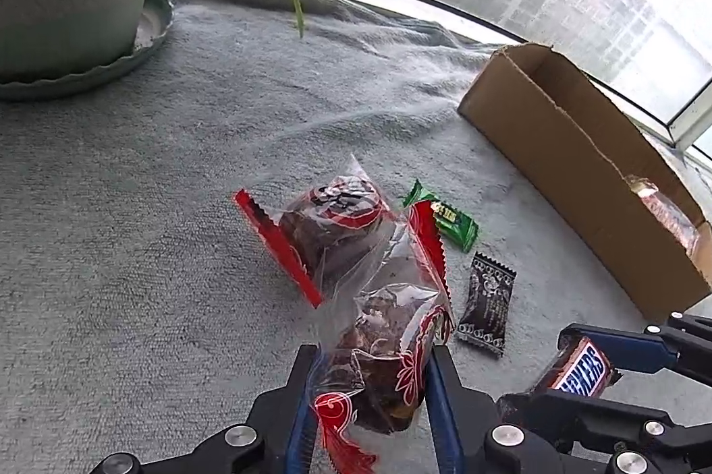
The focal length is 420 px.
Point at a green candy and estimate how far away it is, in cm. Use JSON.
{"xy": [458, 226], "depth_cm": 22.7}
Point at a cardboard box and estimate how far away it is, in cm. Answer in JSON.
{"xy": [530, 102], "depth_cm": 27.0}
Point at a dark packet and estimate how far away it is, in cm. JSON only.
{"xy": [481, 327], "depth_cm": 19.4}
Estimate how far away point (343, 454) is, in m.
0.096
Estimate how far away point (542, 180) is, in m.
0.295
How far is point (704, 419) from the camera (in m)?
0.251
